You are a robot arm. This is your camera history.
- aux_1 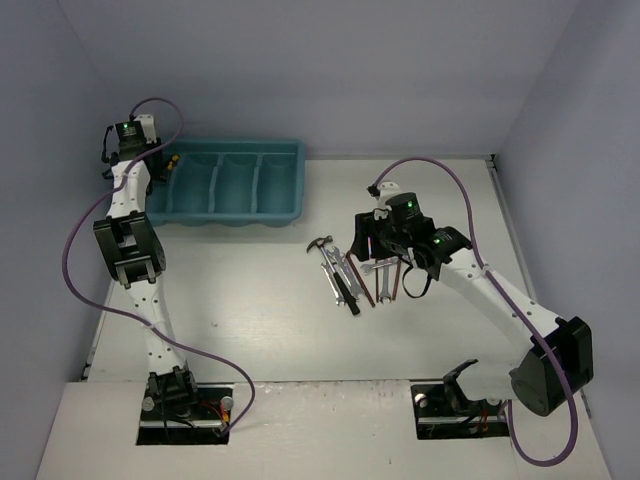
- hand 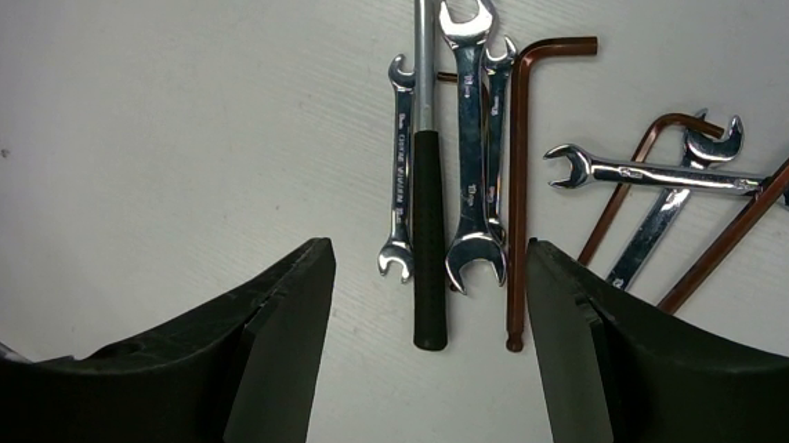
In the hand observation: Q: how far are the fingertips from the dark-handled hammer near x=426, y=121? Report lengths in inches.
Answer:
7
